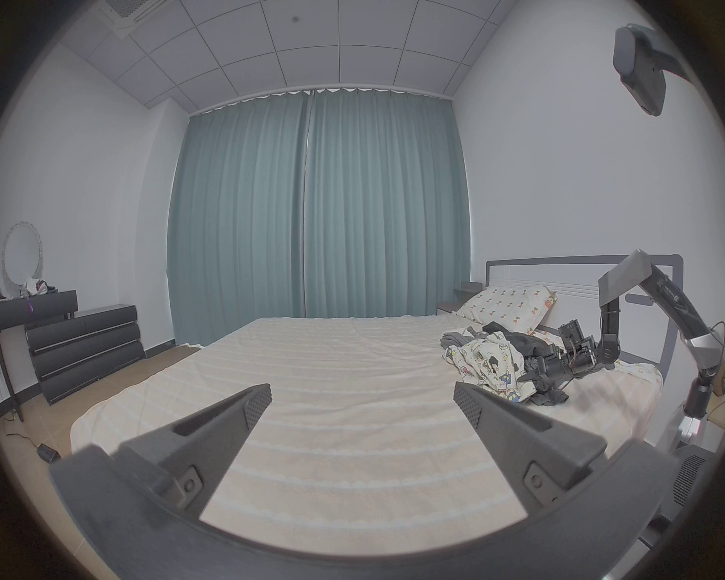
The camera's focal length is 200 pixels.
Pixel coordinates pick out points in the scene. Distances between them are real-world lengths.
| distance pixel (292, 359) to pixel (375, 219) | 142.4 cm. |
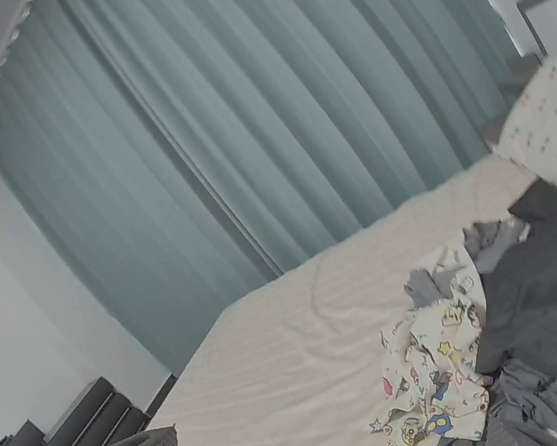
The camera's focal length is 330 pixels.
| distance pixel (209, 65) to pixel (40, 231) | 211.0 cm. |
